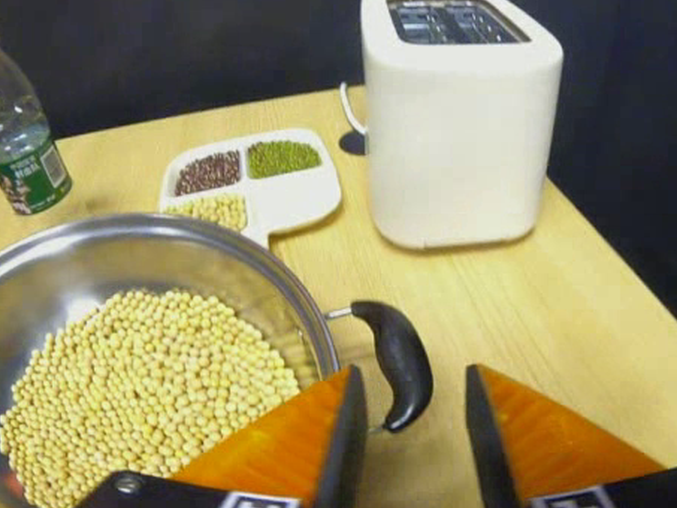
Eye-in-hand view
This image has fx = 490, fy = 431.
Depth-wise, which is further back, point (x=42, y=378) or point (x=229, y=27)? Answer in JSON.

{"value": "point (x=229, y=27)"}

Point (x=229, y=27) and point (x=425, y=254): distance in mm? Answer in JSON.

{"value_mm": 437}

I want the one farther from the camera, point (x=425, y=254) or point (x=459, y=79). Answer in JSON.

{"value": "point (x=425, y=254)"}

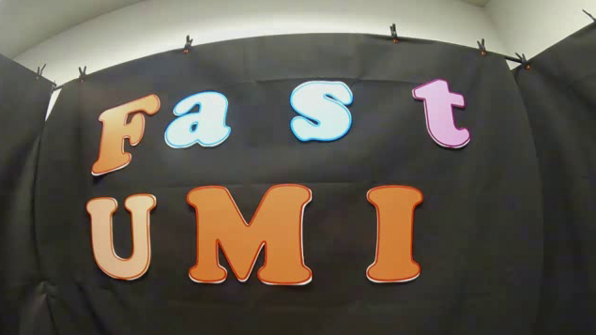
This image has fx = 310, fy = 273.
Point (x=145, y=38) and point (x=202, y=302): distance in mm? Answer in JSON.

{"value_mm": 1377}

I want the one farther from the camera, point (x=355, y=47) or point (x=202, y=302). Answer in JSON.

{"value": "point (x=355, y=47)"}

